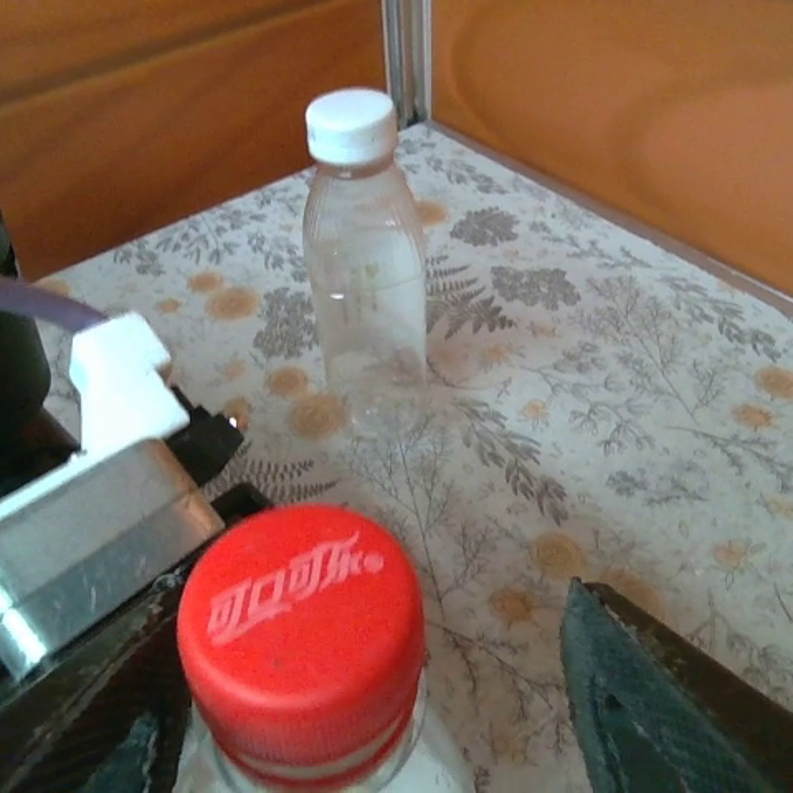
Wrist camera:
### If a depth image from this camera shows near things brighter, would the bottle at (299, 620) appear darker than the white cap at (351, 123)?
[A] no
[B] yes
A

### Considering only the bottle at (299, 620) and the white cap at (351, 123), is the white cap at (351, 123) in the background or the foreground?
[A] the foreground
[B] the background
B

